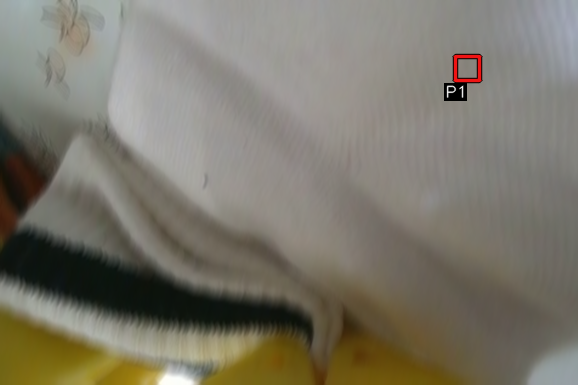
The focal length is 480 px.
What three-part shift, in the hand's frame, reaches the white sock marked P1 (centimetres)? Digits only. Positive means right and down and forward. (+2.0, -5.8, -0.5)
